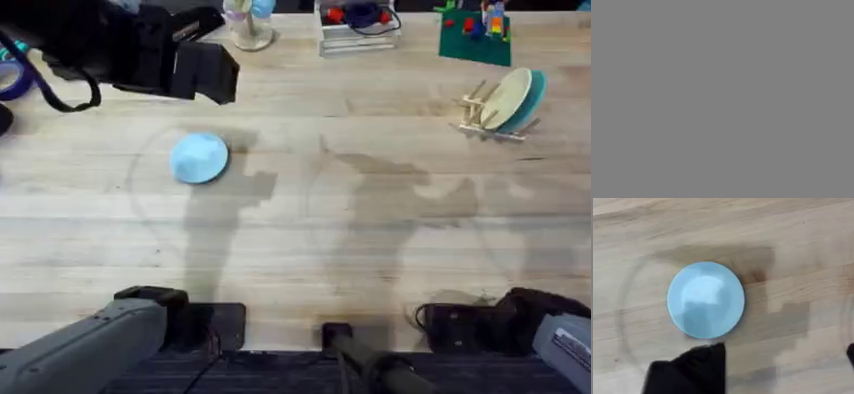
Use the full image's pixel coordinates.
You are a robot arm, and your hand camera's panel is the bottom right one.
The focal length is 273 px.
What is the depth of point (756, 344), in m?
0.433
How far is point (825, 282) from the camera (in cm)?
42.3
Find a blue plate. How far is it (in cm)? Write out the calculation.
Pixel: (706, 299)
Edge pixels: (666, 300), (745, 300)
Span in pixels = 745 − 666 = 79 px
True span ≈ 11.8 cm
Depth = focal length × true span ÷ span in pixels = 273 × 11.8 ÷ 79 = 40.8 cm
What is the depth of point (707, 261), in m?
0.407
